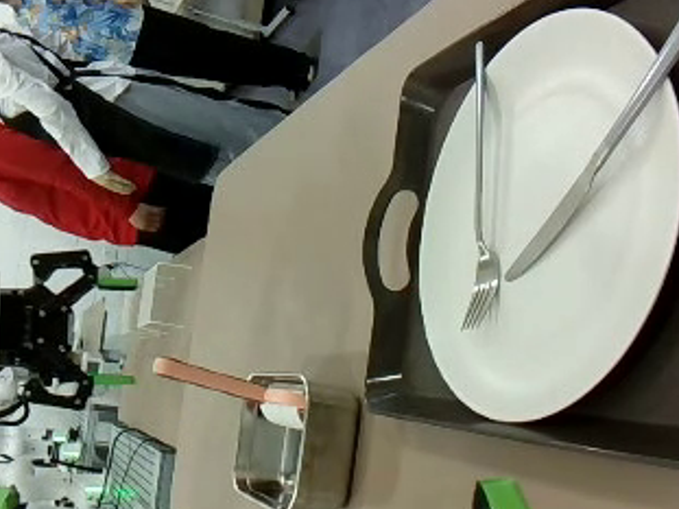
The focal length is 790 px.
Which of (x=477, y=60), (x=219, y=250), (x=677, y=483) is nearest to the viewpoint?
(x=677, y=483)

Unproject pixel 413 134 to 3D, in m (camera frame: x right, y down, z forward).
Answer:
(0.063, -0.101, 0.664)

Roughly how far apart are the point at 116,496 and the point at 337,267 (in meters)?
2.11

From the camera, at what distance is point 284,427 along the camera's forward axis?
0.80 metres

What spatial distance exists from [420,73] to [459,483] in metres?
0.33

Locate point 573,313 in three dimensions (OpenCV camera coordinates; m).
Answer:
(0.135, 0.033, 0.443)

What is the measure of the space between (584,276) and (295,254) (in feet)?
1.70

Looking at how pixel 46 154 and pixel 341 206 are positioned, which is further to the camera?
pixel 46 154

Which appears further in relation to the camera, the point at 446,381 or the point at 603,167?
the point at 446,381

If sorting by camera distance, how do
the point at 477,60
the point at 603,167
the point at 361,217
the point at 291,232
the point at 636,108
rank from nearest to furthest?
1. the point at 636,108
2. the point at 603,167
3. the point at 477,60
4. the point at 361,217
5. the point at 291,232

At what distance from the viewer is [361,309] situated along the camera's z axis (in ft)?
2.43

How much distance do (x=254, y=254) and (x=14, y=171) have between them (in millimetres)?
1383

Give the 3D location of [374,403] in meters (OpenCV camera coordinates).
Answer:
(0.029, 0.118, 0.628)

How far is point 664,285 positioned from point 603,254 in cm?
4.2

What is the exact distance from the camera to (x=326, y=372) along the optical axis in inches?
30.74

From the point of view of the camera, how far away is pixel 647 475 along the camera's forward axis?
0.38m

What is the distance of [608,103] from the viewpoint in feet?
1.45

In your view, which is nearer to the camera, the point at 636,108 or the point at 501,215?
the point at 636,108

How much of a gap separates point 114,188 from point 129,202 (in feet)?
0.42

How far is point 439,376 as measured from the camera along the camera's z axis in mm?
581

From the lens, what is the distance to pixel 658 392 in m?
0.39

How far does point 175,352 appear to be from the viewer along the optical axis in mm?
2229

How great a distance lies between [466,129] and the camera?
0.58 metres
